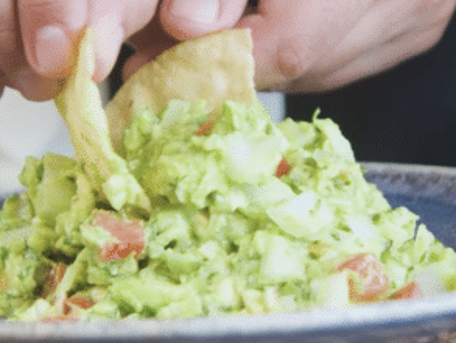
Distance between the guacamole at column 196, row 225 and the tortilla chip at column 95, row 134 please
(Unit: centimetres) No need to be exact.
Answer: 4 cm
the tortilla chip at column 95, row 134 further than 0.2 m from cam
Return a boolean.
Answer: true
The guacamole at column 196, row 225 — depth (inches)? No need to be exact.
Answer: 15 in
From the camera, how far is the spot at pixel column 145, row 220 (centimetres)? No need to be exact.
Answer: 40 cm
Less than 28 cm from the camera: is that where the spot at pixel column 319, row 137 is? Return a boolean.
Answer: false
